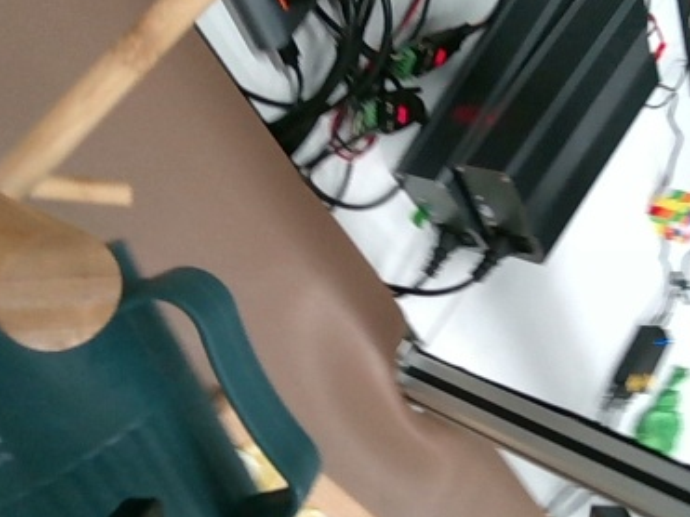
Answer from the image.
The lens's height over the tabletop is 0.428 m.
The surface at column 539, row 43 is 0.058 m above the tabletop.
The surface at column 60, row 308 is 0.291 m above the tabletop.
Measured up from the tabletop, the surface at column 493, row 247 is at 0.075 m.
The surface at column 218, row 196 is 0.000 m above the tabletop.
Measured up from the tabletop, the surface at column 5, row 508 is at 0.261 m.
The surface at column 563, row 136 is 0.114 m above the tabletop.
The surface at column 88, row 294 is 0.290 m above the tabletop.
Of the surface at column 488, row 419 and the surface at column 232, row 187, the surface at column 488, row 419 is higher.
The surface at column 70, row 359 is 0.266 m above the tabletop.
